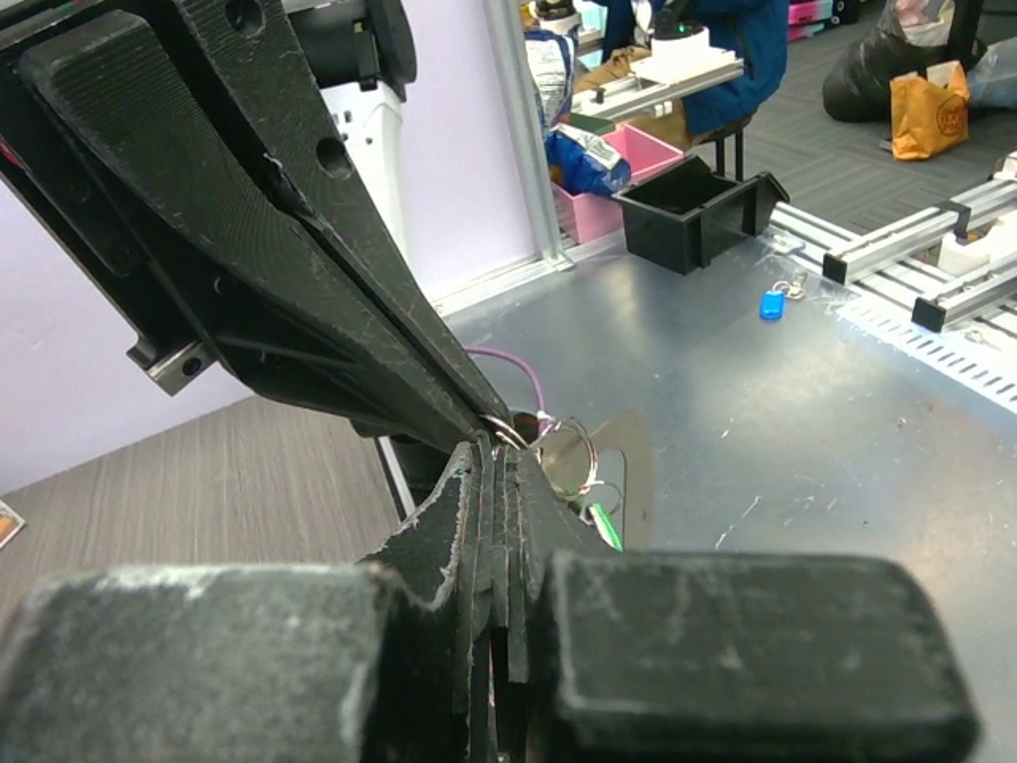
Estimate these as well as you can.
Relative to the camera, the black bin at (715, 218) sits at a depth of 0.71 m.
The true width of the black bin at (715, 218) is 0.18 m.
